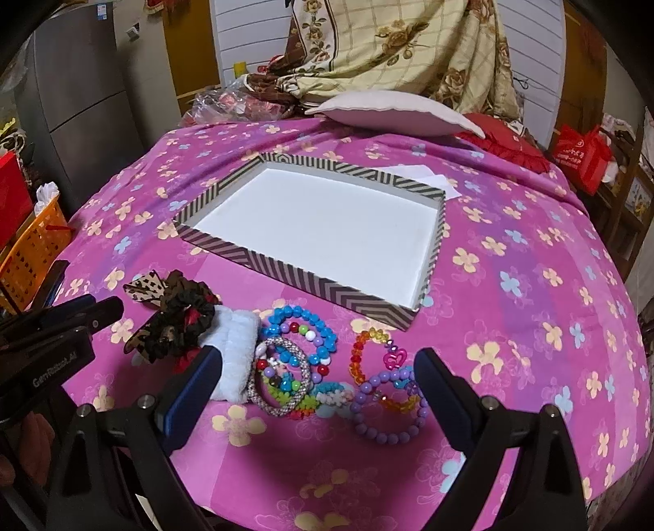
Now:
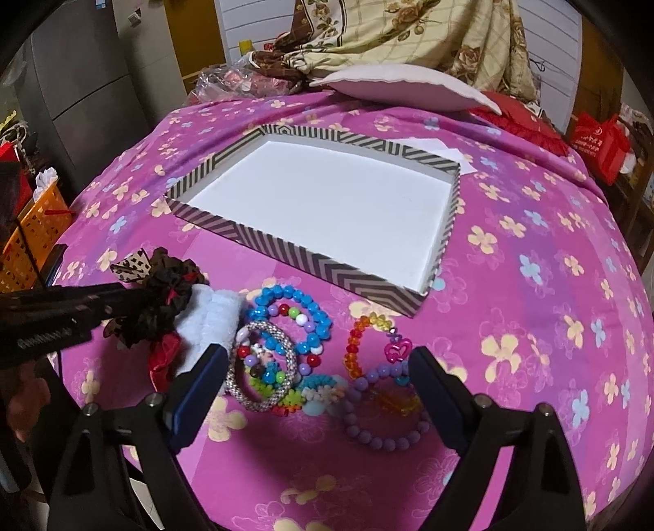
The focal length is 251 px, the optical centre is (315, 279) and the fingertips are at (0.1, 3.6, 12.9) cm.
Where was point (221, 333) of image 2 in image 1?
[242, 348]
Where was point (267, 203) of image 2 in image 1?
[272, 230]
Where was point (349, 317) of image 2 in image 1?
[351, 332]
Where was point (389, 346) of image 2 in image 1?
[387, 356]
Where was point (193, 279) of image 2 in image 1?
[212, 300]
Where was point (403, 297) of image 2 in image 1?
[398, 313]
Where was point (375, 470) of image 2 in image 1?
[381, 462]
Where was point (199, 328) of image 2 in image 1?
[222, 344]
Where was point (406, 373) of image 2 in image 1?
[403, 378]
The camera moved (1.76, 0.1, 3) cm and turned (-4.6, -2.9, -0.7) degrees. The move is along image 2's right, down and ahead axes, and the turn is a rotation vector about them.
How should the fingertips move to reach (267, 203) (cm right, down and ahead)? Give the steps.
Match in image 1: (272, 230)
Lens distortion: too large to triangulate
Depth ≈ 29.2 cm
Right of the camera ≈ -5.8 cm
Down from the camera ≈ -9.3 cm
From the fingertips = (right, down, depth) − fingertips = (-5.8, -9.3, 29.2) − (0.1, 3.6, 12.9) = (-5.9, -12.9, 16.3) cm
Between the fingers? no
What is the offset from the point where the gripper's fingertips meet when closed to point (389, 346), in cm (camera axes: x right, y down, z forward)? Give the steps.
Match in image 1: (387, 356)
Lens distortion: too large to triangulate
Depth ≈ 17.9 cm
Right of the camera ≈ 5.6 cm
Down from the camera ≈ 5.1 cm
From the fingertips = (right, down, depth) − fingertips = (5.6, 5.1, 17.9) − (0.1, 3.6, 12.9) = (5.5, 1.5, 5.0) cm
Between the fingers? no
